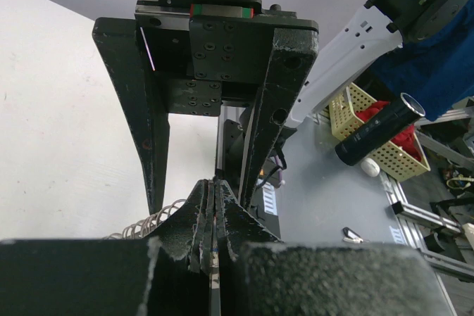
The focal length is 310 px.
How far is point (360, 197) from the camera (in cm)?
74.1
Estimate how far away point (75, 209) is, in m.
0.40
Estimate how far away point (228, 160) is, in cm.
58.1
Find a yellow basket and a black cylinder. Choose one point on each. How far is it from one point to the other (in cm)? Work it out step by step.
Yellow basket: pixel (384, 155), depth ≈ 83.9 cm
Black cylinder: pixel (403, 111), depth ≈ 67.1 cm
Difference in the image plane ≈ 11.3 cm
Depth difference = 83.9 - 67.1 = 16.8 cm
Distance = sqrt(difference in the image plane^2 + depth difference^2) = sqrt(11.3^2 + 16.8^2) = 20.2 cm
